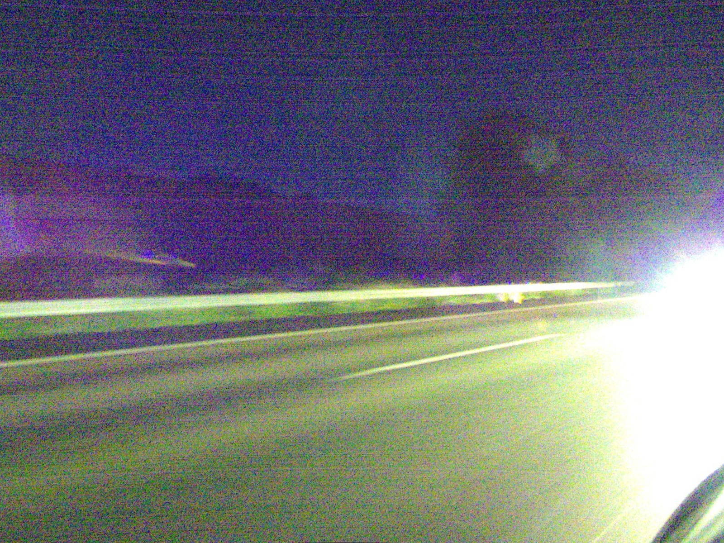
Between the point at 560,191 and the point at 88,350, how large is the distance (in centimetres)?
2730

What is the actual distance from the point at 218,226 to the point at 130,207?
11.2ft

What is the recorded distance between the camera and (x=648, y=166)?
51.6m

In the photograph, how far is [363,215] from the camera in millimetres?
23782

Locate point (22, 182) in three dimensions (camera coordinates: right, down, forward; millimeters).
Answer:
(-10794, -2734, 13888)

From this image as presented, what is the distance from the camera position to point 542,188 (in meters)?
28.8

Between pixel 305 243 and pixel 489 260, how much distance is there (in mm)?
14959

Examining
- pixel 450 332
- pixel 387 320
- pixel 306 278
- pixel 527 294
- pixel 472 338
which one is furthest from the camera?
pixel 527 294

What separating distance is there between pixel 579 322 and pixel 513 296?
34.7 ft

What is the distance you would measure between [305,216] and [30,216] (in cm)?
1080

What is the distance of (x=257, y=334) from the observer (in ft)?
33.2

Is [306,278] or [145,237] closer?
[145,237]

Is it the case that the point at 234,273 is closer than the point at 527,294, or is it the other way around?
the point at 234,273

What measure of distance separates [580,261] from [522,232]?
2206cm

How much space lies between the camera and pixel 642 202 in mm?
45563

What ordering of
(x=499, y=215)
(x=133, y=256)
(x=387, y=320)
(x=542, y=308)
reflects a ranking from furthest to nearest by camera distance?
(x=499, y=215) > (x=542, y=308) > (x=133, y=256) > (x=387, y=320)

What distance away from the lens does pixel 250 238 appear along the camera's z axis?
1937 centimetres

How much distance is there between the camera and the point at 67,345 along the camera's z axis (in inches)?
333

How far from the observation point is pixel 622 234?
4498 centimetres

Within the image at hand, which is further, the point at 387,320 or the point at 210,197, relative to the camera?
the point at 210,197

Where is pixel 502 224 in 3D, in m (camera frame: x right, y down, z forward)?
(9.08, -2.94, 29.47)

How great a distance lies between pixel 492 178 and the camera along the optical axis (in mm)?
27454

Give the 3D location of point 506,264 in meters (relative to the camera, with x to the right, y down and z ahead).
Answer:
(10.83, -0.51, 34.26)
